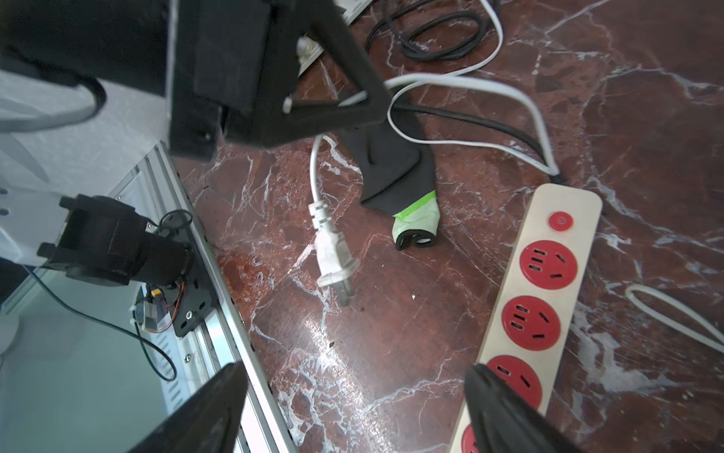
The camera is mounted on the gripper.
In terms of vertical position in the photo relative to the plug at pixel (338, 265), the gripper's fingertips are further down.
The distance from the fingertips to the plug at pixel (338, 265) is 5 centimeters.
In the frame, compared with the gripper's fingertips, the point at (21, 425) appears lower.
